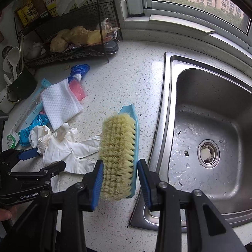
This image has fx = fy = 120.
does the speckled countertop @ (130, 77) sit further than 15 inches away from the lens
no
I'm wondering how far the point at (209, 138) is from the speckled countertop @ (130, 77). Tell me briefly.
Close to 14.2 inches.
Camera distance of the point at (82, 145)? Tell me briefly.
It's 7.8 inches away.
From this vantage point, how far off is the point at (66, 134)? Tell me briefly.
Roughly 7.8 inches.
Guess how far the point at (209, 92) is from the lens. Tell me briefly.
12.1 inches.
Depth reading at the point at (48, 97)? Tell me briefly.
Roughly 8.4 inches from the viewpoint.
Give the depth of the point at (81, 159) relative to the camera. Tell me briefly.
That's 7.3 inches.
